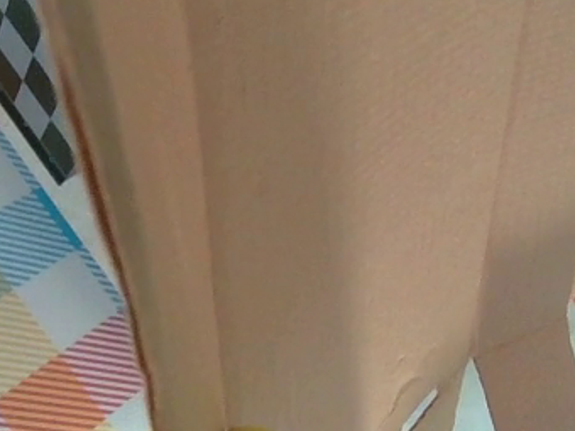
Taking depth into account, the spot at pixel (92, 321) and the spot at pixel (119, 337) are four centimetres apart.
Taking depth into account, the spot at pixel (46, 87) and the spot at pixel (12, 409) are thirty-five centimetres apart.
Taking depth into account, the spot at pixel (109, 409) and the spot at pixel (14, 4) are forty-four centimetres apart.
